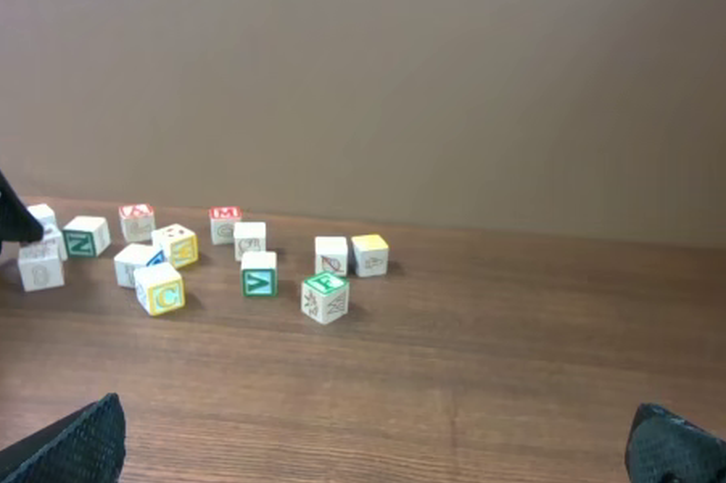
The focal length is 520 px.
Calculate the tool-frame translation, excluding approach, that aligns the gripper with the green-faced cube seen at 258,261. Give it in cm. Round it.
11 cm left / 14 cm down
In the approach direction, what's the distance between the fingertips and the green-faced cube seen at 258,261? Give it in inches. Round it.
14 in
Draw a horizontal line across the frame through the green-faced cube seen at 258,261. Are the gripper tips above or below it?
below
